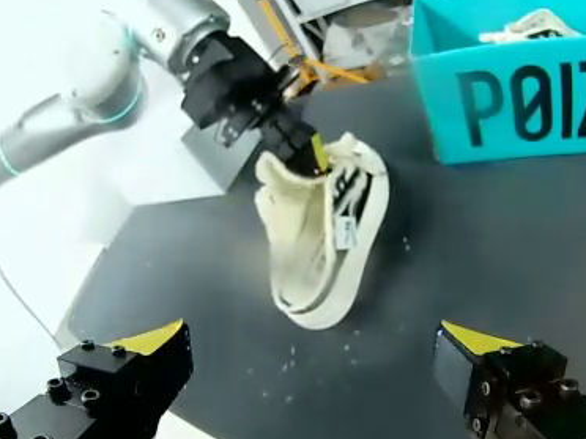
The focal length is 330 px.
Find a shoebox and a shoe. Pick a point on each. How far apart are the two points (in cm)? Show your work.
Shoebox: pixel (519, 103), depth ≈ 30.5 cm
Shoe: pixel (322, 221), depth ≈ 35.8 cm
Offset in the image plane ≈ 25.4 cm
Depth offset = 35.8 − 30.5 = 5.3 cm
Distance = √(offset in the image plane² + depth offset²) = √(25.4² + 5.3²) = 25.9 cm
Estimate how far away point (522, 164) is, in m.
0.35
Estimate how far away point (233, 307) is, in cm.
41.3
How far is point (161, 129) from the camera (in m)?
0.85
